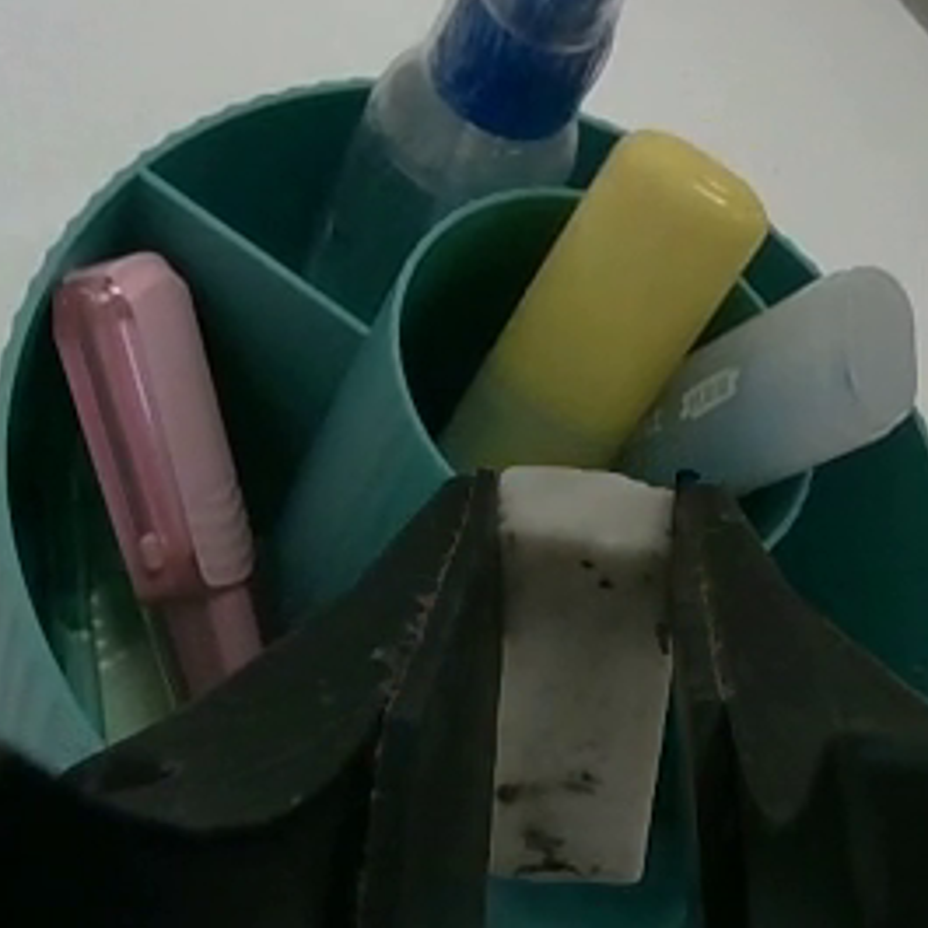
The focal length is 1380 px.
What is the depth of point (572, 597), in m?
0.145
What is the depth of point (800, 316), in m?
0.180
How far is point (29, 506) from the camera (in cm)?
18.0
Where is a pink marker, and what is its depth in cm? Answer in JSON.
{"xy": [127, 337], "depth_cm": 18.6}
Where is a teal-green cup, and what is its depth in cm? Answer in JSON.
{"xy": [229, 197], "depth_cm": 21.8}
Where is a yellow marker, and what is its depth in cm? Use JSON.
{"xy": [663, 225], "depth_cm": 18.4}
